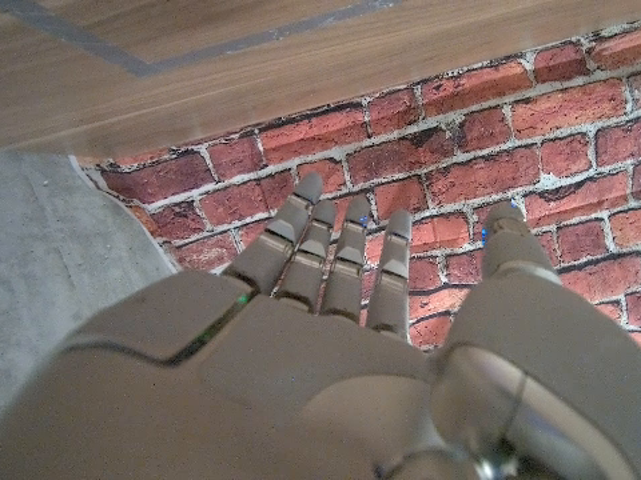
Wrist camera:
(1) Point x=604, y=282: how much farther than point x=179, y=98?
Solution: 8.8 centimetres.
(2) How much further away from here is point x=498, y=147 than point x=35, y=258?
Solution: 6.3 centimetres.
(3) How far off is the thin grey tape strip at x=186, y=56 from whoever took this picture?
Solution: 26.7 centimetres.
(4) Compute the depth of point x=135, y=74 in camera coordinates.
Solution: 28.1 centimetres.
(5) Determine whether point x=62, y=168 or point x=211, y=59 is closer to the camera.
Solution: Point x=211, y=59.
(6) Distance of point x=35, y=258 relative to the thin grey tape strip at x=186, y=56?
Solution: 30.0 centimetres.
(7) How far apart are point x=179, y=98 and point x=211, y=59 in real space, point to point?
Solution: 9.3 centimetres.
